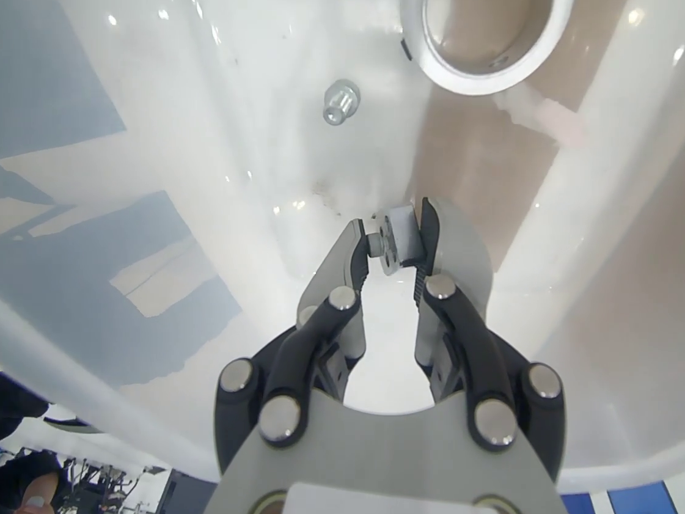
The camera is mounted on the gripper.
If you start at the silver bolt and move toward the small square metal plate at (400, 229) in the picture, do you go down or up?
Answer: down
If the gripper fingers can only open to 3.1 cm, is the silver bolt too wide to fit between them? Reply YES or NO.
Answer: NO
